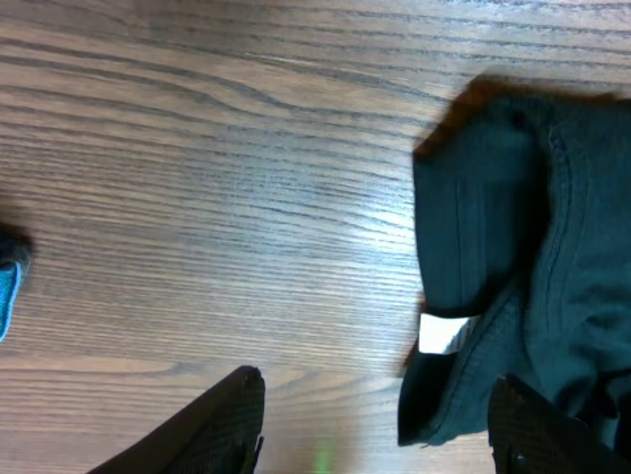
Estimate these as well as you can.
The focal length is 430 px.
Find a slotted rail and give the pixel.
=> I can't tell, because I don't see any slotted rail.
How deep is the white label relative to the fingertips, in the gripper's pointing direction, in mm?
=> It's 93 mm.
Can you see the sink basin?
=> no
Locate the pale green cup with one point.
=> I can't answer that: there isn't a pale green cup in the photo.
